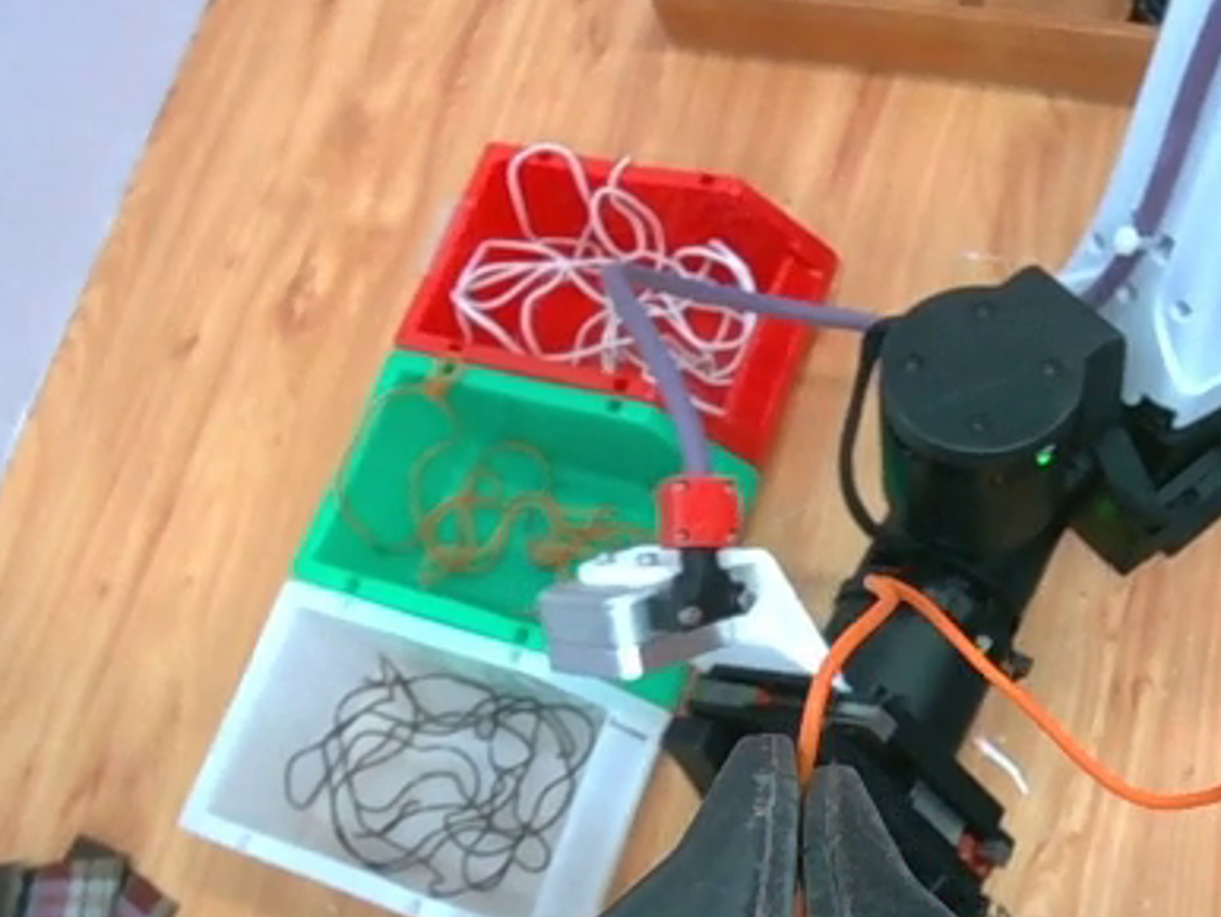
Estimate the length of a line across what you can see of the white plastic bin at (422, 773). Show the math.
True size: about 18.6 cm
Edges: (239, 694), (623, 843)
Size in the image = sqrt((623 - 239)^2 + (843 - 694)^2) = 412 px
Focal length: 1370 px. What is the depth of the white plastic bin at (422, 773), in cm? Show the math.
Depth = focal length * true size / size in the image = 1370 * 18.6 / 412 = 61.8 cm
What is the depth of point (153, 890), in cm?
67.3
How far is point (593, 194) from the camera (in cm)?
67.2
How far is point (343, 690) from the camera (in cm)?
65.6
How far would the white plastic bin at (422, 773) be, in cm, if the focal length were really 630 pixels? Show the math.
Depth = focal length * true size / size in the image = 630 * 18.6 / 412 = 28.4 cm
